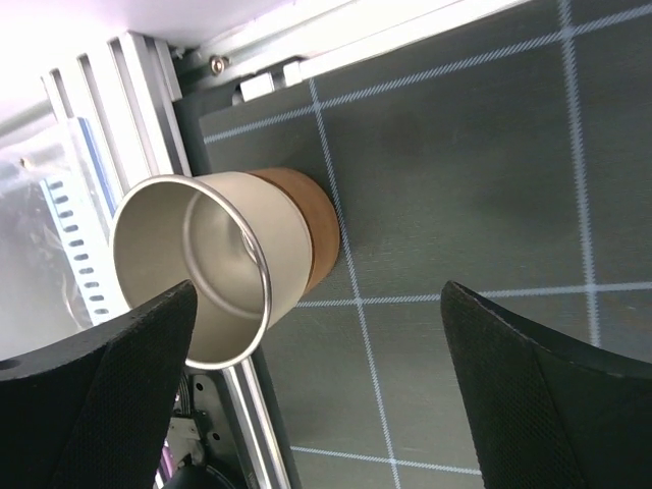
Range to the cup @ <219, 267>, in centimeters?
22
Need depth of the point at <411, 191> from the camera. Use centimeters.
19
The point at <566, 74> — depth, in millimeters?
153
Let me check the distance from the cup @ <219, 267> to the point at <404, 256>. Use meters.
0.10
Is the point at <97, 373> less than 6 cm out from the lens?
No.
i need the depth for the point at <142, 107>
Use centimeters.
24
